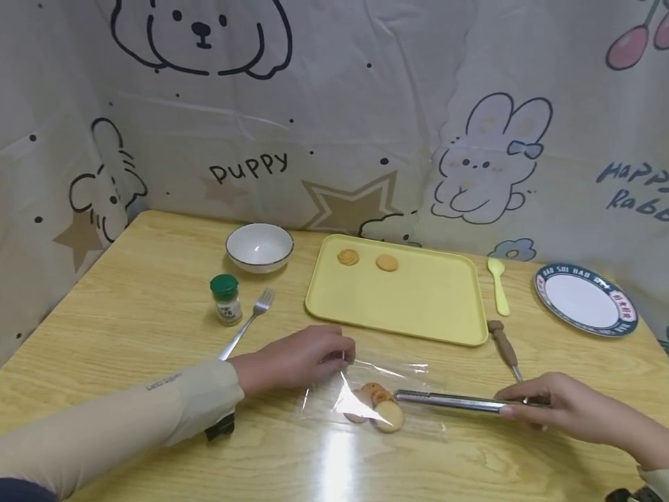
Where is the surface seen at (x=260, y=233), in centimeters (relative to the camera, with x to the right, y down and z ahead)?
(-13.0, -3.4, 60.5)

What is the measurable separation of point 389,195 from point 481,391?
37.6cm

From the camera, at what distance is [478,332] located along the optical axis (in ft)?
1.84

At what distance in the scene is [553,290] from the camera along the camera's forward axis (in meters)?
0.65

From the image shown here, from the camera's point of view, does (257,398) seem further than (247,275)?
No

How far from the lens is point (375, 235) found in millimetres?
701

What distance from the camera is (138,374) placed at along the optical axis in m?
0.46

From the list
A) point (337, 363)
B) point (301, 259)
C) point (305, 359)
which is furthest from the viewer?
point (301, 259)

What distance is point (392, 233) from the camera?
69.5cm

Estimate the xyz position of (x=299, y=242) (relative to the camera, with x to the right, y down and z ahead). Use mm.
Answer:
(-69, -19, 679)

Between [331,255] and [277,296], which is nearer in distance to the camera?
[277,296]

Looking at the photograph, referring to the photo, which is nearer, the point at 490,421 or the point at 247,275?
the point at 490,421

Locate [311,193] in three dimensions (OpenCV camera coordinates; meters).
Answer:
(-0.041, -0.116, 0.626)

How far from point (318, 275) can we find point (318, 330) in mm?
191

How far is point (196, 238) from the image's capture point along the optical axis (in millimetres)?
657

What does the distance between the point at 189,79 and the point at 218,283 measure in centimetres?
32.2

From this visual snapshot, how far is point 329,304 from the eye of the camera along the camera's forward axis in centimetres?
57.4

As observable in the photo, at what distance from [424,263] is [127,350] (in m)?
0.52

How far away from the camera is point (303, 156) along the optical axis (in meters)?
0.56

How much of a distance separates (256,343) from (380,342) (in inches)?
7.52

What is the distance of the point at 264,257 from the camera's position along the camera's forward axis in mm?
609

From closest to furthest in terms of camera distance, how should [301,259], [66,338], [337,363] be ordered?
[337,363] → [66,338] → [301,259]

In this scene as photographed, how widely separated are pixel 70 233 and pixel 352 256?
460 mm
